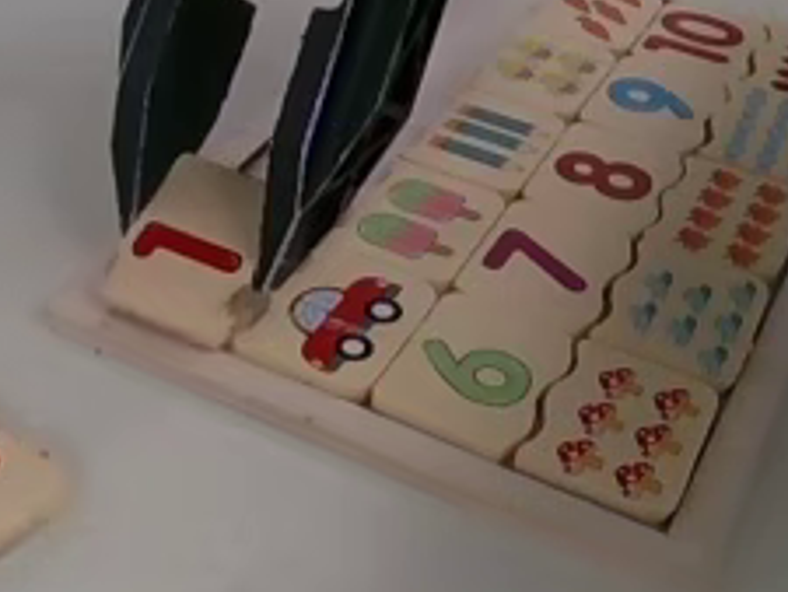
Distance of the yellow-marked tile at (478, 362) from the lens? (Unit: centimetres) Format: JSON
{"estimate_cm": 25.6}

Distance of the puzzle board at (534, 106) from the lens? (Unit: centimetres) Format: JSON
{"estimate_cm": 32.3}

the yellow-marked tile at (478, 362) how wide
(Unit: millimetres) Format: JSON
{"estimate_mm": 26}

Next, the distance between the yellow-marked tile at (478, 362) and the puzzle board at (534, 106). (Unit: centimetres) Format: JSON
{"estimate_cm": 9.2}

